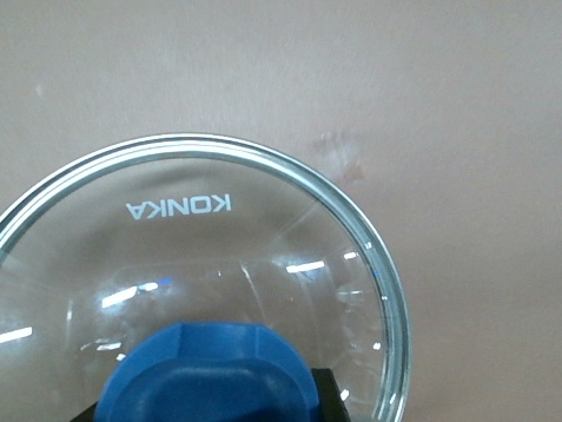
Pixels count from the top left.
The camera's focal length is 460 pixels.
> Find the difference in distance from the camera, the spot at pixel column 553, row 192 versus the spot at pixel column 226, row 271. Answer in centimeters. No need to be exact. Return JSON.
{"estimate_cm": 9}
> For this image, is the spot at pixel column 469, row 34 less than 60cm away from the camera? Return JSON.
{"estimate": true}
> distance camera the spot at pixel column 178, row 416
Answer in centimeters. No need to be exact. Return JSON.
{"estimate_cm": 11}
> How far away does the spot at pixel column 503, row 387 sit from the point where this was shot? Answer in centimeters. No need to be exact. Return JSON.
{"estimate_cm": 28}
> Work out how far the spot at pixel column 180, row 377 is from the camera's viewpoint. Answer in centimeters. No need to be exact. Return JSON.
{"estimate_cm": 11}
